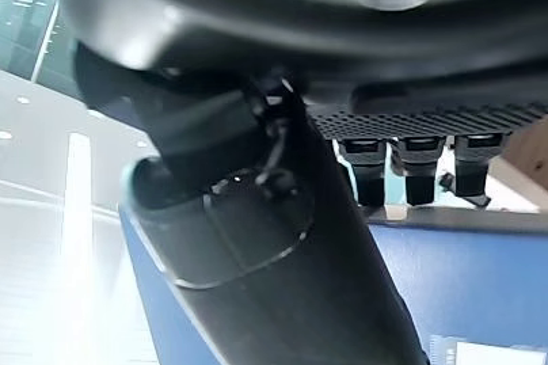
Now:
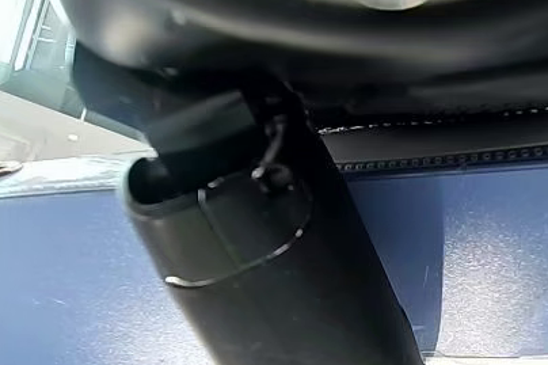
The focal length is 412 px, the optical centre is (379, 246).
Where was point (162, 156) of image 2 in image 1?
on the gripper
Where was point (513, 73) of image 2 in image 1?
on the gripper
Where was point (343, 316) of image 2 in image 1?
on the gripper
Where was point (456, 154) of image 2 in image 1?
moved
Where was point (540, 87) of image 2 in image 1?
on the gripper
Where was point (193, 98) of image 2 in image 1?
on the gripper
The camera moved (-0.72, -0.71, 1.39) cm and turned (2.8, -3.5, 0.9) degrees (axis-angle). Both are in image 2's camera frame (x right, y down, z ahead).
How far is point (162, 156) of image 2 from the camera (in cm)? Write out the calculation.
Same point in image 1: it moves with the camera, so can't triangulate
Depth ≈ 6.0 cm
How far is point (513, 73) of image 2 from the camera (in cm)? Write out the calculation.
Same point in image 1: it moves with the camera, so can't triangulate
Depth ≈ 6.2 cm
